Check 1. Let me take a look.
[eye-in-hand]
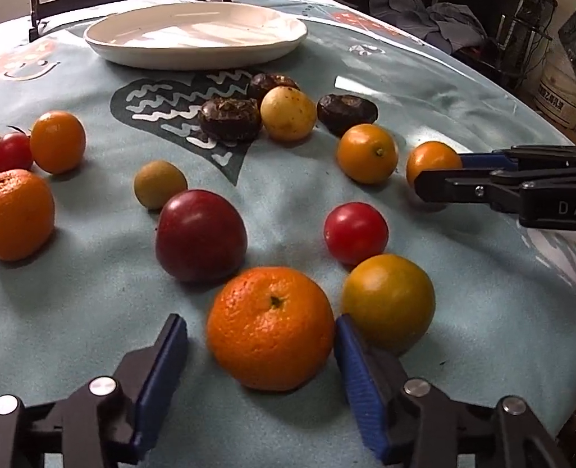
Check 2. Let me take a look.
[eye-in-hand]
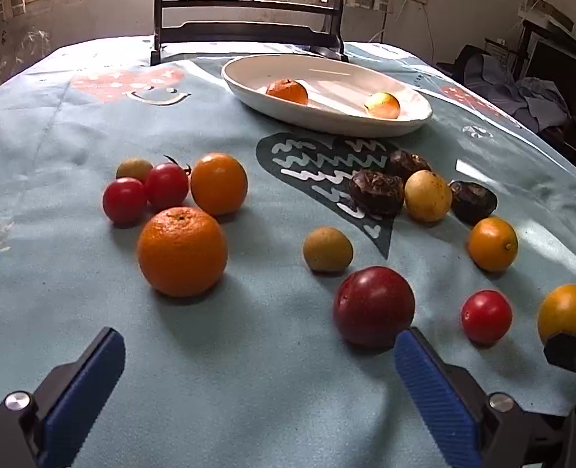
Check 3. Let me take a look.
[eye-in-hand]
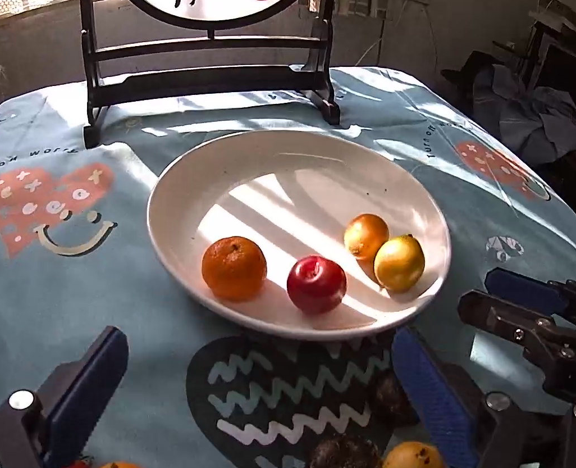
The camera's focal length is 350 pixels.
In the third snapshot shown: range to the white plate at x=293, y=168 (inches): 14.4
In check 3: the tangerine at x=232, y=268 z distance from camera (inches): 8.6
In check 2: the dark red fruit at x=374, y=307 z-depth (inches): 5.7
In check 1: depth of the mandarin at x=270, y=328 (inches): 4.1
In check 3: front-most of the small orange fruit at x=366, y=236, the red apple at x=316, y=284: red apple
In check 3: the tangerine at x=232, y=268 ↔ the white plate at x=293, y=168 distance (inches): 7.1
